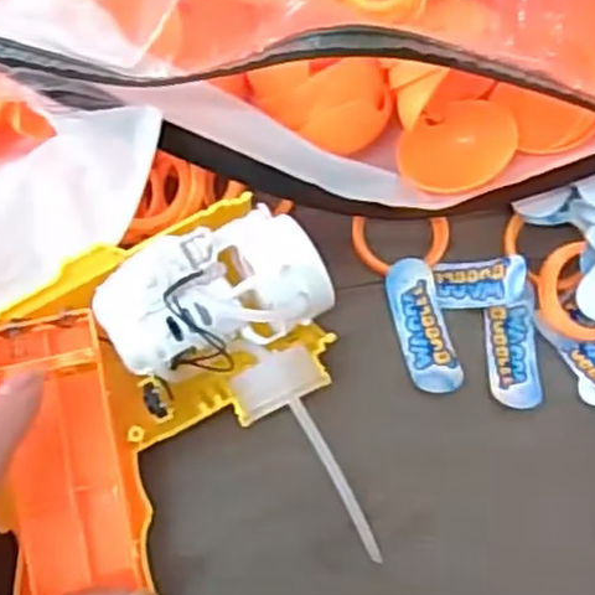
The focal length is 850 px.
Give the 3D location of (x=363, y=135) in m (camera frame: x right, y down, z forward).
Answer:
(0.024, -0.058, 0.305)

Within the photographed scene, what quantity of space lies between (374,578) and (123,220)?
14.4cm

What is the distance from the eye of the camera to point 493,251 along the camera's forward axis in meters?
0.313

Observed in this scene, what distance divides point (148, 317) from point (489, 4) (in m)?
0.149

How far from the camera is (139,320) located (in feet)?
0.847

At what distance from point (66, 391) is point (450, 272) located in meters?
0.140

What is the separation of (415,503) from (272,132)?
5.33 inches

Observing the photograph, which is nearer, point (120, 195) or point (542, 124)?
point (120, 195)

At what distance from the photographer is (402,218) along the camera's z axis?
31.1 cm

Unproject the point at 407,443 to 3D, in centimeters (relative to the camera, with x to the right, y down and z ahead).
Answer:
(3.8, 5.0, 29.2)

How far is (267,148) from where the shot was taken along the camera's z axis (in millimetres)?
289

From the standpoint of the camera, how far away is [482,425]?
295mm

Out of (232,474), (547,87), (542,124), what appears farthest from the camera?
(542,124)

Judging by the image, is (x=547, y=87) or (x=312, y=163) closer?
(x=547, y=87)

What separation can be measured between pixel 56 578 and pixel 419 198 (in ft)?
0.582

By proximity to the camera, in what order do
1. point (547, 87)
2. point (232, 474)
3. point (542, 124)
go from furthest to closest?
point (542, 124), point (232, 474), point (547, 87)

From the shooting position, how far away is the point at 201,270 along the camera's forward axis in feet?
0.871

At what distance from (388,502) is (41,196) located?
15.8 centimetres

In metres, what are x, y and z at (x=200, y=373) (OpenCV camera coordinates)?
(-0.032, 0.025, 0.277)

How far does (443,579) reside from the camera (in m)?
0.284

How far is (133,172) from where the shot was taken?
279 mm

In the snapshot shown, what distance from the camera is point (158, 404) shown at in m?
0.263
